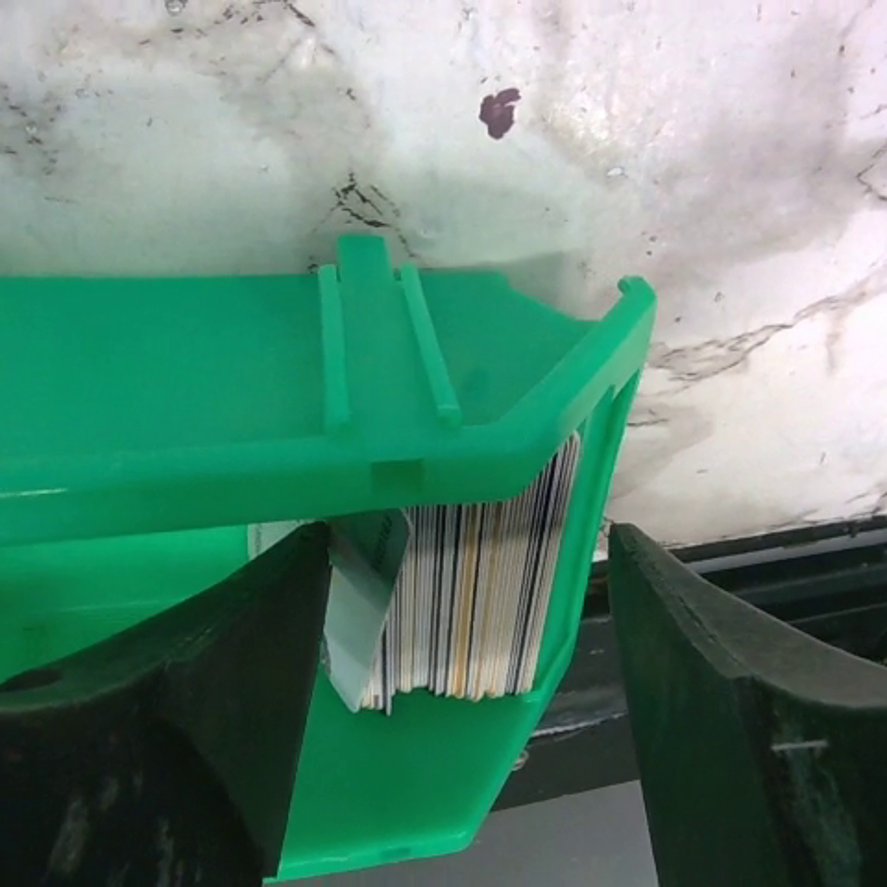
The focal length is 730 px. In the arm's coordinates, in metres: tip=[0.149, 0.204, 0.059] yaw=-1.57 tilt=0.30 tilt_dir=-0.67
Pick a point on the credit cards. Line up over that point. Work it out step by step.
Credit cards: pixel (477, 592)
Going straight down, the gripper lands at: (472, 543)
Offset right in the image: about 0.001 m
Offset up in the image: about -0.015 m
Image right, in the arm's axes = (cos(yaw), sin(yaw)) = (cos(-1.57), sin(-1.57)) = (0.001, -1.000)
Image up, in the arm's axes = (-sin(yaw), cos(yaw)) = (1.000, 0.001)
Move = offset right * image right + offset up * image up = 0.001 * (0.001, -1.000) + (-0.015) * (1.000, 0.001) = (-0.015, -0.001) m
Goal = tip + move = (0.149, 0.204) + (-0.015, -0.001) = (0.134, 0.203) m
Distance to move = sqrt((-0.015)^2 + (-0.001)^2) = 0.015 m
Already lined up (within 0.02 m)? 0.015 < 0.02, so yes
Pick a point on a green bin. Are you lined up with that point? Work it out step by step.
Green bin: pixel (182, 407)
Going straight down, the gripper lands at: (472, 543)
Offset right in the image: about -0.042 m
Offset up in the image: about 0.049 m
Image right, in the arm's axes = (cos(yaw), sin(yaw)) = (cos(-1.57), sin(-1.57)) = (0.001, -1.000)
Image up, in the arm's axes = (-sin(yaw), cos(yaw)) = (1.000, 0.001)
Move = offset right * image right + offset up * image up = -0.042 * (0.001, -1.000) + 0.049 * (1.000, 0.001) = (0.049, 0.042) m
Goal = tip + move = (0.149, 0.204) + (0.049, 0.042) = (0.198, 0.246) m
Distance to move = sqrt(0.049^2 + 0.042^2) = 0.065 m
Lined up (within 0.02 m)? 0.065 >= 0.02, so no
